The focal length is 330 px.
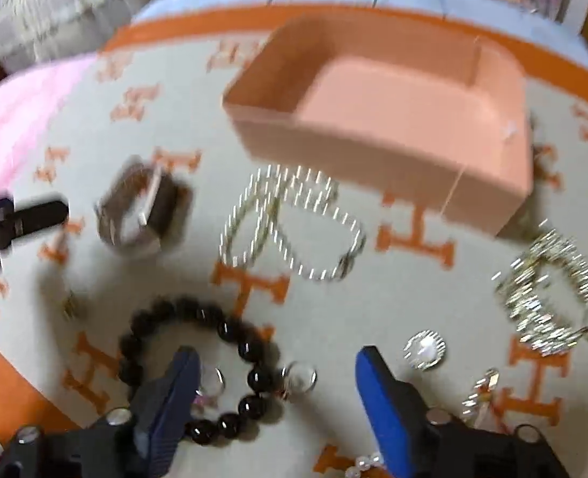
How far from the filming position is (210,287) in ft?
0.600

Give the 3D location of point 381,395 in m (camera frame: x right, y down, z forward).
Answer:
(0.027, 0.047, 0.089)

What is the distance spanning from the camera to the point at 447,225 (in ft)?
0.575

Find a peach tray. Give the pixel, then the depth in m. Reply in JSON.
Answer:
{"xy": [330, 149], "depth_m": 0.172}

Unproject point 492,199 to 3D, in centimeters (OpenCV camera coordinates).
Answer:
(9.9, -2.2, 14.2)

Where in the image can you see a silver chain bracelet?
(544,294)

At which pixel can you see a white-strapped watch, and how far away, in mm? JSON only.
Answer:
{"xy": [141, 214], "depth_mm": 186}

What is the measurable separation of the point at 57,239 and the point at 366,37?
11.75 inches

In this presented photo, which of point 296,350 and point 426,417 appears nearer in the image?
point 426,417

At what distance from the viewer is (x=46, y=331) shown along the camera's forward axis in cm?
19.0

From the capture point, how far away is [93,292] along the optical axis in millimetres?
196

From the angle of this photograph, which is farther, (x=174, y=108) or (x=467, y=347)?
(x=174, y=108)

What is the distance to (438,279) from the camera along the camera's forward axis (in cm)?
16.4

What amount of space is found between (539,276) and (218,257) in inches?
7.63

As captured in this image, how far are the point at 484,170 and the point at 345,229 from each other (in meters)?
0.102

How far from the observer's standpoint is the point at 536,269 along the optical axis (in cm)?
15.2

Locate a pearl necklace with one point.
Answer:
(292, 230)

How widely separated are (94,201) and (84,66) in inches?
25.85

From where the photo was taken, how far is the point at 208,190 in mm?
212

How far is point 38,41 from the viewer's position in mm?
1100

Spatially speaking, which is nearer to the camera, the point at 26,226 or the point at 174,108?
the point at 26,226

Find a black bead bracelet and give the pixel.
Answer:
[260, 379]
